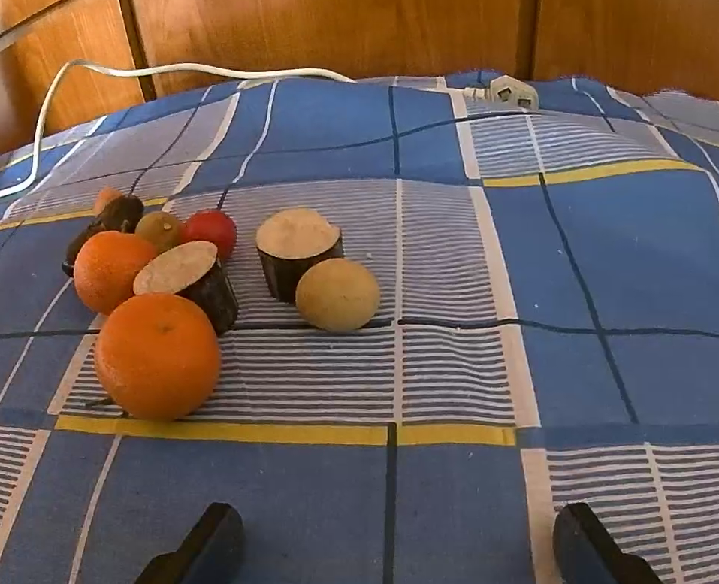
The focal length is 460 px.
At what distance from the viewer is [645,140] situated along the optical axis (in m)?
0.29

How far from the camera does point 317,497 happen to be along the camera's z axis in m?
0.12

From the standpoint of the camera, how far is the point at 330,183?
0.811 feet

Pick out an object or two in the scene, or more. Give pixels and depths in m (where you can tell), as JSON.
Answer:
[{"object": "greenish fruit", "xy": [160, 229], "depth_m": 0.194}, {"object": "smaller orange", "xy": [111, 270], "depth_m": 0.164}, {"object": "large orange", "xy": [158, 355], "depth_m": 0.123}, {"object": "tan round fruit", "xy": [336, 293], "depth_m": 0.154}, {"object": "red tomato", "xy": [210, 231]}]

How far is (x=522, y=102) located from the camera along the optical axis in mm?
300

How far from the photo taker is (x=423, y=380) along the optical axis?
14.4 centimetres

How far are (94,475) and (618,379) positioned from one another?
0.585 ft

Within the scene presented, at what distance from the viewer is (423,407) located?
13.5 cm

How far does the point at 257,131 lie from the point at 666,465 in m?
0.31

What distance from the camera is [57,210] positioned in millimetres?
275

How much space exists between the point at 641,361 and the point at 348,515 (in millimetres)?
114

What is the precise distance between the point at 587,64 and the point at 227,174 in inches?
14.14

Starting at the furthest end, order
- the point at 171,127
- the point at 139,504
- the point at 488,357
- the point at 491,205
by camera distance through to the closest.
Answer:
the point at 171,127 → the point at 491,205 → the point at 488,357 → the point at 139,504

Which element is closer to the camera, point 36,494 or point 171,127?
point 36,494

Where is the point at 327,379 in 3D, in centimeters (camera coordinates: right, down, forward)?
(-1.1, 2.8, 14.8)

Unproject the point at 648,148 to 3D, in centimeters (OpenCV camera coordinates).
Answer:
(15.5, -8.8, 21.3)

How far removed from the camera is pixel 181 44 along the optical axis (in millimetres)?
402

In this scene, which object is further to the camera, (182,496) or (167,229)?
(167,229)
